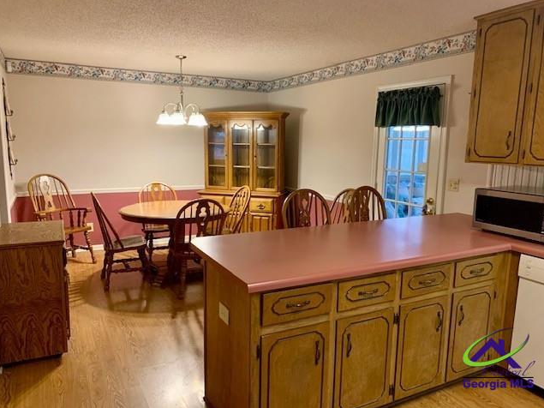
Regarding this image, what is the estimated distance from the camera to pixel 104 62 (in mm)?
4596

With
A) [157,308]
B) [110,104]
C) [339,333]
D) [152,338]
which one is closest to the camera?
[339,333]

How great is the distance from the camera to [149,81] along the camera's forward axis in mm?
5221

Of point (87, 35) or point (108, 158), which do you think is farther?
point (108, 158)

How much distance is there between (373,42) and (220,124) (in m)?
2.54

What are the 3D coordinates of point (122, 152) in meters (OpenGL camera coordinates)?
(-1.89, 0.66, -5.22)

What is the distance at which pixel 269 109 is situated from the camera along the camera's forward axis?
6012 millimetres

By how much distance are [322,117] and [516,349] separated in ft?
10.5

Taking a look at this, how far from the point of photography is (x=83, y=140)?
5.01m

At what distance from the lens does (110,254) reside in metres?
3.83

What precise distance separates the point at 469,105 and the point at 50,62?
4366 mm

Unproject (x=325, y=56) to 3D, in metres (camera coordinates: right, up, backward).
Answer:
(0.53, 1.46, -4.07)

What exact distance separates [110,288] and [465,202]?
10.6 feet

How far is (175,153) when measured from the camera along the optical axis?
554cm

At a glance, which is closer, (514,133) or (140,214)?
(514,133)

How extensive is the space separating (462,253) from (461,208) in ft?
4.34

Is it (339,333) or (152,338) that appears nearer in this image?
(339,333)

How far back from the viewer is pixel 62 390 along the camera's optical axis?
90.3 inches

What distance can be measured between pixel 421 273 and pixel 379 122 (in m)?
2.21

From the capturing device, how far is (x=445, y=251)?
7.07 feet

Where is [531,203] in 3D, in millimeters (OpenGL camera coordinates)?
(1494, 2, -2377)

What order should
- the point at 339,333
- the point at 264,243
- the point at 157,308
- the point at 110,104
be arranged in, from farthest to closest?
the point at 110,104 > the point at 157,308 > the point at 264,243 > the point at 339,333

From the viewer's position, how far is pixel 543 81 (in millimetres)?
2459
